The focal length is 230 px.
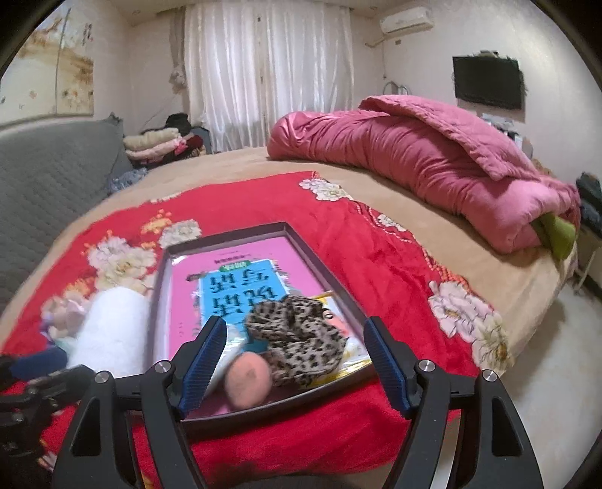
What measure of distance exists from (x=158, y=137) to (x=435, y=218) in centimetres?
201.6

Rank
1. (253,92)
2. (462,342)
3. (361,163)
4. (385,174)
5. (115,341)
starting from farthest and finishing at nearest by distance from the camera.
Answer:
(253,92) > (361,163) > (385,174) > (462,342) > (115,341)

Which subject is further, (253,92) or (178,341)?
(253,92)

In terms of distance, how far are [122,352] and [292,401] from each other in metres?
0.154

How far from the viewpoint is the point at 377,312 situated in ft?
0.836

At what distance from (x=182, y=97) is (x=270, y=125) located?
1.196 meters

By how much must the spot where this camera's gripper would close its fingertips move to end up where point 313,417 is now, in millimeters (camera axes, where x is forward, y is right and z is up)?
(29, 13, -95)

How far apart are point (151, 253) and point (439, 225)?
0.630 m

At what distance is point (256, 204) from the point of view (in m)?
0.581

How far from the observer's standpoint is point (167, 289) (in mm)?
303

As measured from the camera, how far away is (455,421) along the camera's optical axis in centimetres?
13.2

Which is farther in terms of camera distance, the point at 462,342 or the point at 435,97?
the point at 435,97

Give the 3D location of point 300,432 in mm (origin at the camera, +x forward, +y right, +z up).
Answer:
(148, 2, -140)

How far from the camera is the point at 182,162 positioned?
1.513 meters

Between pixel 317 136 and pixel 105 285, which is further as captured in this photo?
pixel 317 136

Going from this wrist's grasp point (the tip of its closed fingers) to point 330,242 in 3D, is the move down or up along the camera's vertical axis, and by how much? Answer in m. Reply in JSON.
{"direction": "up", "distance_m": 0.062}

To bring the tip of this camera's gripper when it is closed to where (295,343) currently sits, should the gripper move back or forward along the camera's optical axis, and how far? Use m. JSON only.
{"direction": "forward", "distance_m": 0.054}

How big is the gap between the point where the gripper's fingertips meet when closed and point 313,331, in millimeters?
69

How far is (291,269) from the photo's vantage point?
1.126 ft

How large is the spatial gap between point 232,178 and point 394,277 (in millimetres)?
746

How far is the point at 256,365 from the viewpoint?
0.171 meters

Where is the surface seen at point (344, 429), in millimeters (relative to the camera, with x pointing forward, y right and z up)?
(150, 39, -141)

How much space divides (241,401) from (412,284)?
24.8 centimetres

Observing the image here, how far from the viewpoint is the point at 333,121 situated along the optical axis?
0.965m

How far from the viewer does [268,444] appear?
139mm

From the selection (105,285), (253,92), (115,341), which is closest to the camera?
(115,341)

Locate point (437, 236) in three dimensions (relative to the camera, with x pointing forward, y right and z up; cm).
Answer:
(40.8, 28.4, 4.3)
